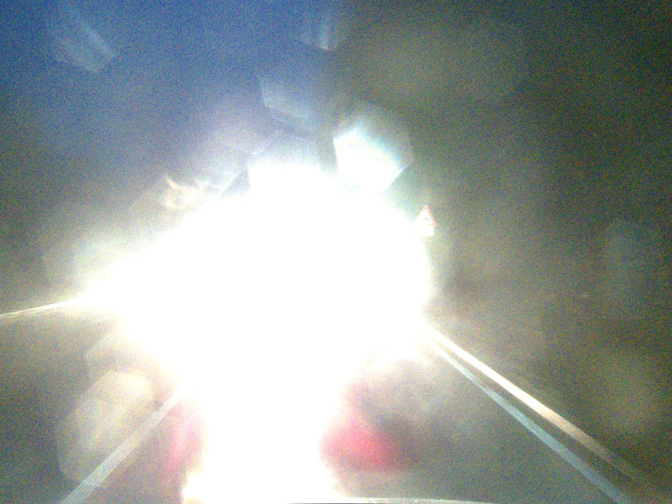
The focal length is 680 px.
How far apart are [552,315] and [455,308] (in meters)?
4.53

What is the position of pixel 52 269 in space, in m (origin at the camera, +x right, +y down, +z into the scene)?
(-20.90, 1.23, 50.12)

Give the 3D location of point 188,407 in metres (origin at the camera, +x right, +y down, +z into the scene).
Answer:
(-1.57, 1.57, 7.20)

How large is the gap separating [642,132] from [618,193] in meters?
1.15

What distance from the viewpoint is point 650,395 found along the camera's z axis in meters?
7.68

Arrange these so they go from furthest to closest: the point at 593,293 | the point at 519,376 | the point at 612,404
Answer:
the point at 593,293 → the point at 519,376 → the point at 612,404

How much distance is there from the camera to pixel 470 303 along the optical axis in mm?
16853

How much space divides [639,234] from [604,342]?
3.78 meters

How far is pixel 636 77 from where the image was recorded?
1153 cm

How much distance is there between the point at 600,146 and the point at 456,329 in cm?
455

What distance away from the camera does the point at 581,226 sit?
14406 mm

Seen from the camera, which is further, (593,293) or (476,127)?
(476,127)

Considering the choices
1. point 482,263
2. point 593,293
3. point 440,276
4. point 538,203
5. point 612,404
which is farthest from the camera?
point 440,276

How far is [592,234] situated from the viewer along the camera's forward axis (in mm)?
15550

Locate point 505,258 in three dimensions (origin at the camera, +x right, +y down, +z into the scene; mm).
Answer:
(5251, 203, 20934)

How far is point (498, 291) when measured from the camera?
16.6m

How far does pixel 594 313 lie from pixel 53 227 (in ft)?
151

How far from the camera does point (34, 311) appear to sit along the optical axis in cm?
1731

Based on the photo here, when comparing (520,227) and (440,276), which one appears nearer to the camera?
(520,227)

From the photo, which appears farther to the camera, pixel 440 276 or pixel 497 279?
pixel 440 276

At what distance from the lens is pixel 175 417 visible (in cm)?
681

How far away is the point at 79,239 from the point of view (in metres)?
59.4

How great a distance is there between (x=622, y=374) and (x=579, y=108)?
849 cm
